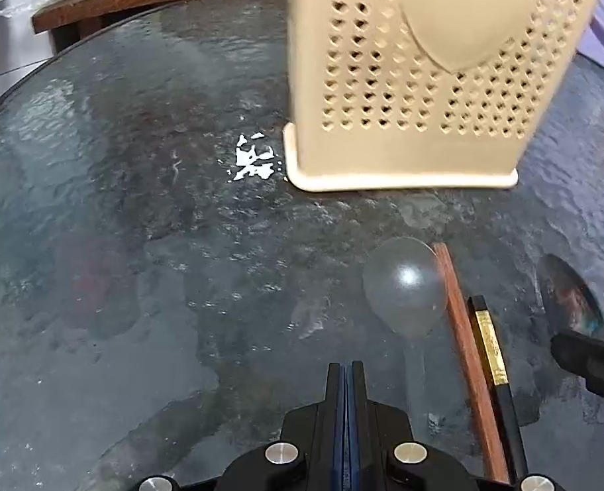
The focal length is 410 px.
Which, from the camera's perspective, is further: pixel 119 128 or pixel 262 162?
pixel 119 128

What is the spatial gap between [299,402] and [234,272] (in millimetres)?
64

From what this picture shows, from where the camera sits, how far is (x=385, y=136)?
0.185 m

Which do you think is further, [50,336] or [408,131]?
[408,131]

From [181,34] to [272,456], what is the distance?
15.87 inches

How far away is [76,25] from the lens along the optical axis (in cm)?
60.7

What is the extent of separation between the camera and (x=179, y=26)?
1.239 feet

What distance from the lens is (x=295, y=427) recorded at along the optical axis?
0.091 meters

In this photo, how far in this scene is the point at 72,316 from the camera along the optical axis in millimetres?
158

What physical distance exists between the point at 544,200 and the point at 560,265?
5.1cm

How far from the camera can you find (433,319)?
159mm

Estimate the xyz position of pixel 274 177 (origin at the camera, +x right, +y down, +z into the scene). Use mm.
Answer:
(-15, -36, 213)

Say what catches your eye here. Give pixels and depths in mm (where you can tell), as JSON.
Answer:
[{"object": "cream holder", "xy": [434, 61], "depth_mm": 151}, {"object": "textured glass counter", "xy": [83, 232]}]

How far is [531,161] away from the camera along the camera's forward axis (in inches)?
9.23

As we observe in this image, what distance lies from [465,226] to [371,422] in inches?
5.24

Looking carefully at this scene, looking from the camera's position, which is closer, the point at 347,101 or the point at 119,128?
the point at 347,101

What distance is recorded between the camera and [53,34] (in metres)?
0.602

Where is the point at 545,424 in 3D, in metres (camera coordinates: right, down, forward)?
(0.094, 0.070, 0.126)
